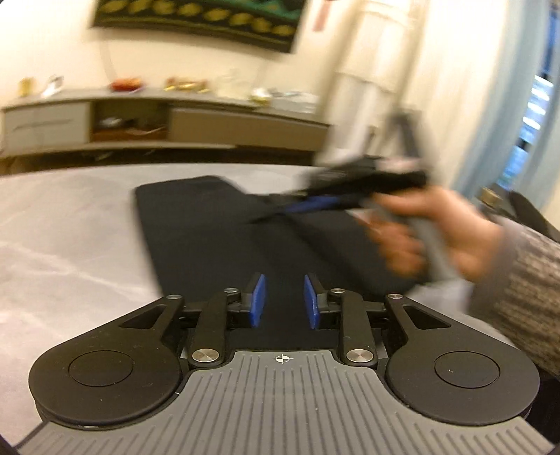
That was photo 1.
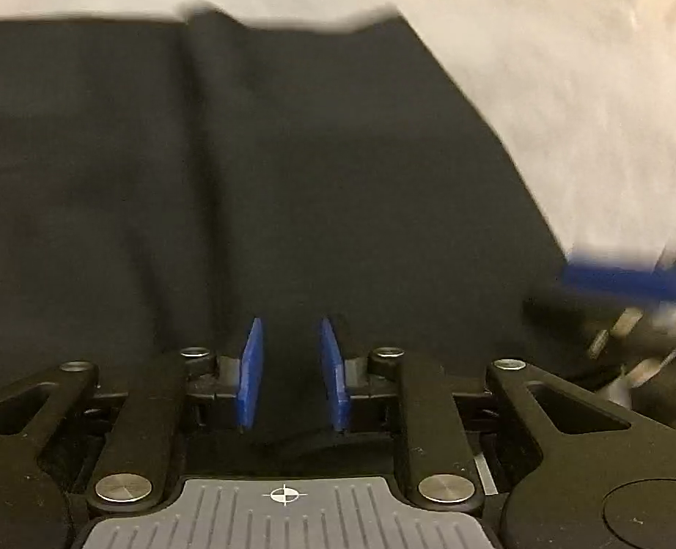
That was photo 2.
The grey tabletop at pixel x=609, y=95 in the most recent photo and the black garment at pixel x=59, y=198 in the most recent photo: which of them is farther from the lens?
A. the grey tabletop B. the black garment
A

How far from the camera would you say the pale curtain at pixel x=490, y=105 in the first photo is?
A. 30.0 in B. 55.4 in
B

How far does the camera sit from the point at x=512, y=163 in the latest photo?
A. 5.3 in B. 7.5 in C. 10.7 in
C

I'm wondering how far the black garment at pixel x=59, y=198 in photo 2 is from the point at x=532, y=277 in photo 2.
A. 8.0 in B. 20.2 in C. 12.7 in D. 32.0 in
A

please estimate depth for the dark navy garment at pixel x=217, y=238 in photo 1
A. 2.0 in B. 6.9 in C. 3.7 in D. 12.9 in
D

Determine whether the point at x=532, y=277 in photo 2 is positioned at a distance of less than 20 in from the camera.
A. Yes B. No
A

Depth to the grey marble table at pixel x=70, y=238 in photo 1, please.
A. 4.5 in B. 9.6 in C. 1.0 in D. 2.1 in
B

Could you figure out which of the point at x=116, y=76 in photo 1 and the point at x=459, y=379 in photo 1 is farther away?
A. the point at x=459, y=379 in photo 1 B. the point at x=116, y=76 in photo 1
B

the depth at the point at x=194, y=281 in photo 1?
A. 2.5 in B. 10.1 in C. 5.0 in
B

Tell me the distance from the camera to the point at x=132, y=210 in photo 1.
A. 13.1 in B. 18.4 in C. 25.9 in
A

